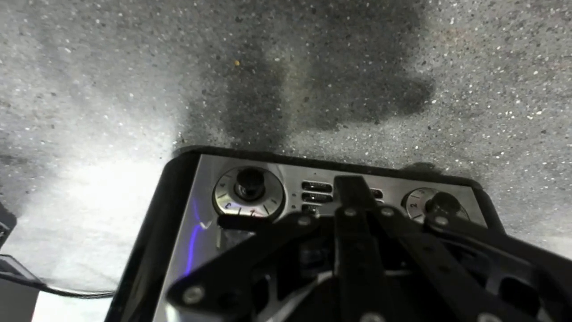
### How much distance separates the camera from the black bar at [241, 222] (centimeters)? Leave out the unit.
19.7

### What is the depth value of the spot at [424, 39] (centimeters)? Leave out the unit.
19.2

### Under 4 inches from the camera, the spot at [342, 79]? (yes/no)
no

